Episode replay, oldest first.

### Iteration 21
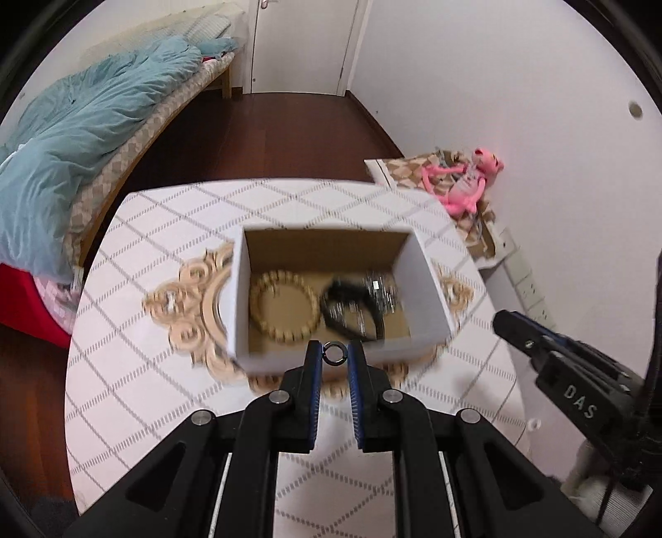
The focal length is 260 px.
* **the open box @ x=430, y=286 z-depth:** 23.0 cm.
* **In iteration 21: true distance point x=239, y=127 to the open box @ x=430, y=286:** 162.6 cm.

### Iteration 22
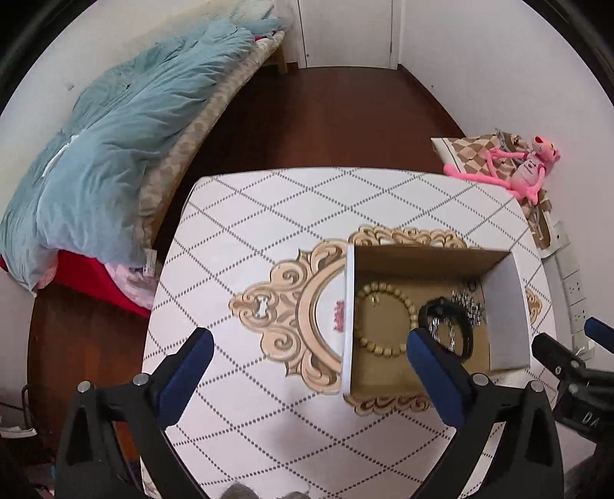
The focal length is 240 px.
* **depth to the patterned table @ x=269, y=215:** 30.5 cm.
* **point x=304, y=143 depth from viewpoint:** 106.2 cm.
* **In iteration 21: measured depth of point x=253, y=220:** 32.1 cm.
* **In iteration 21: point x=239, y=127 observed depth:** 132.5 cm.

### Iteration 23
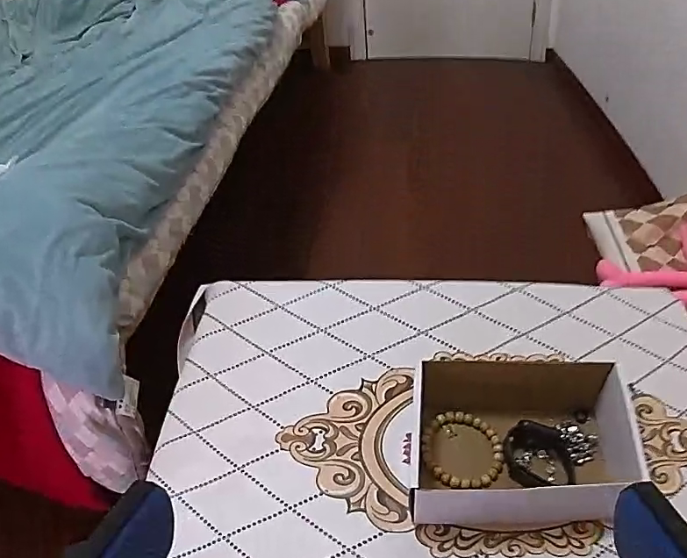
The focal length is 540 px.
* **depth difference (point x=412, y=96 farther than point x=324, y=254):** 72.3 cm.
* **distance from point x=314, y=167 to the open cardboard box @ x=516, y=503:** 146.7 cm.
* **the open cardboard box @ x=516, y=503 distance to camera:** 36.1 cm.
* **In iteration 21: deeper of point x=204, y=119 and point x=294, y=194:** Point x=204, y=119.
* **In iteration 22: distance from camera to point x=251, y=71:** 77.9 cm.
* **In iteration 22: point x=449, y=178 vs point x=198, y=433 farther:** Point x=449, y=178.
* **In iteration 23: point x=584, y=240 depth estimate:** 135.3 cm.
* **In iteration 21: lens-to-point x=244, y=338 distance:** 20.6 cm.
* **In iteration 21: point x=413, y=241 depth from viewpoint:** 25.5 cm.
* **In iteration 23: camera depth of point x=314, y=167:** 171.3 cm.
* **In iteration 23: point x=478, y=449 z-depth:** 44.9 cm.
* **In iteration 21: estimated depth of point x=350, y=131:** 148.5 cm.
